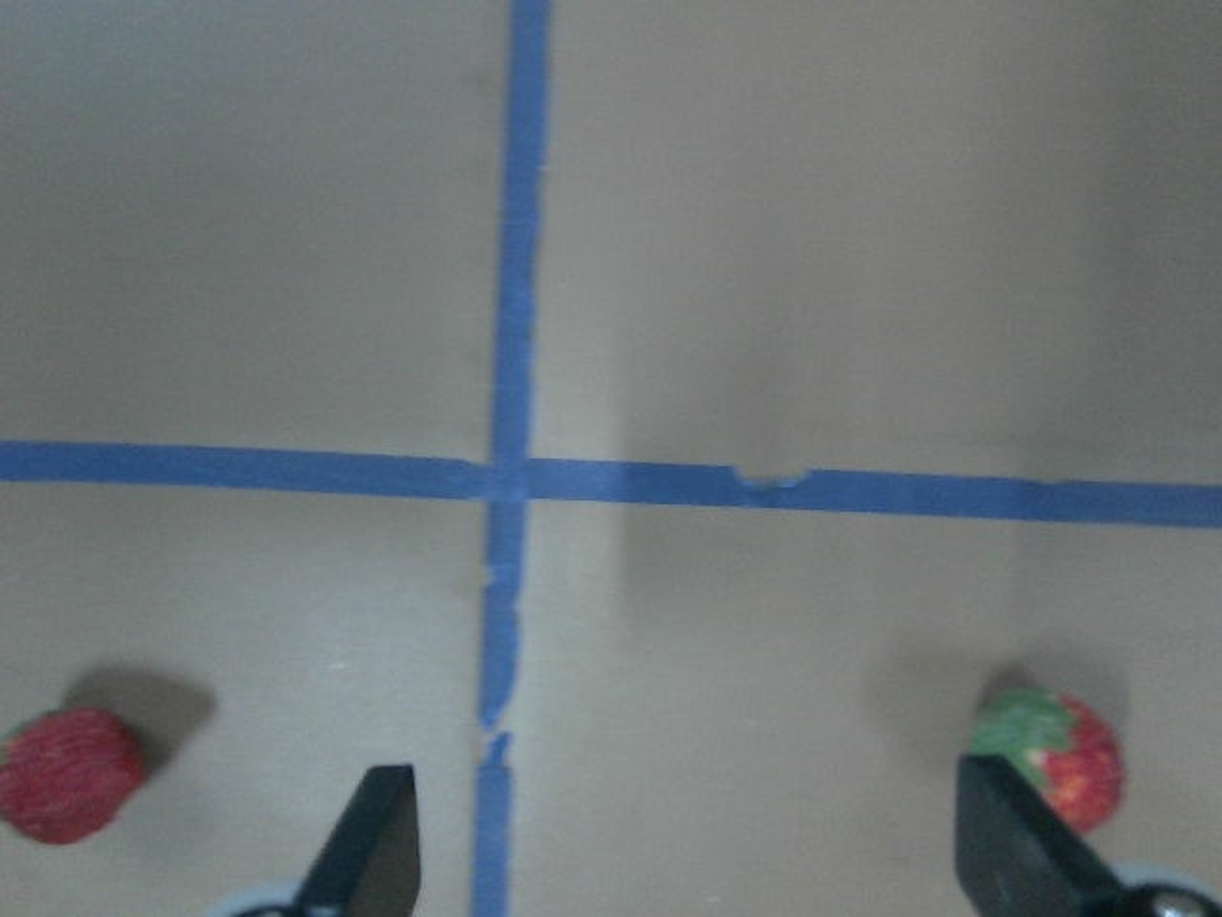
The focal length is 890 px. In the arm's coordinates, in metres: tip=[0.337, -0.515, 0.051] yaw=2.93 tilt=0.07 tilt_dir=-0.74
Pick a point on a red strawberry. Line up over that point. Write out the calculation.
Red strawberry: pixel (69, 765)
Going straight down, the gripper lands at: (680, 687)
Offset right in the picture ≈ -0.140 m
Offset up in the picture ≈ -0.011 m
Picture right, in the arm's axes = (cos(yaw), sin(yaw)) = (cos(2.93), sin(2.93)) = (-0.978, 0.210)
Picture up, in the arm's axes = (-sin(yaw), cos(yaw)) = (-0.210, -0.978)
Move = offset right * picture right + offset up * picture up = -0.140 * (-0.978, 0.210) + (-0.011) * (-0.210, -0.978) = (0.139, -0.019) m
New position = tip + move = (0.337, -0.515) + (0.139, -0.019) = (0.476, -0.534) m
Distance to move = sqrt(0.139^2 + (-0.019)^2) = 0.140 m
Lined up before moving (within 0.02 m)? 0.140 >= 0.02, so no
